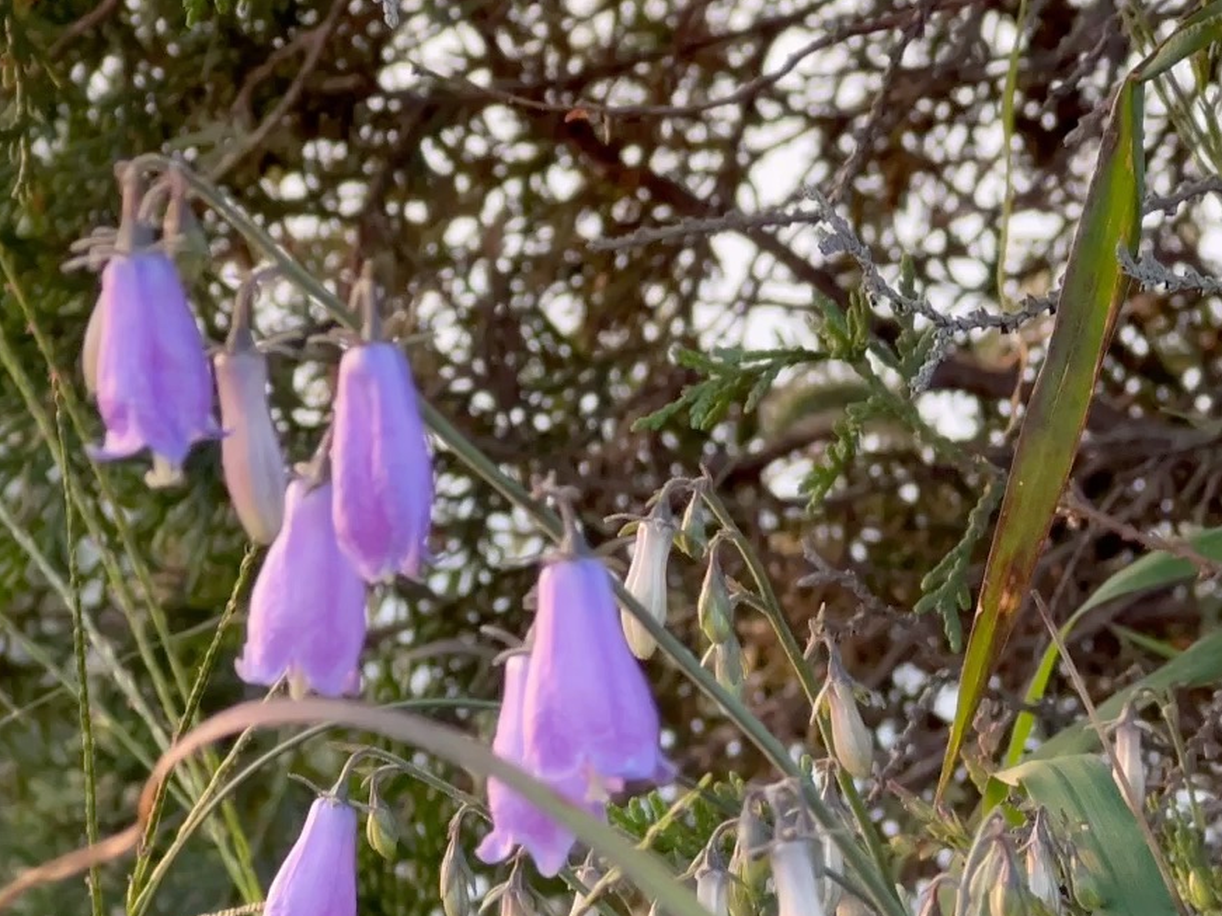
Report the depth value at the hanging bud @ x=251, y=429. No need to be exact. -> about 31 centimetres
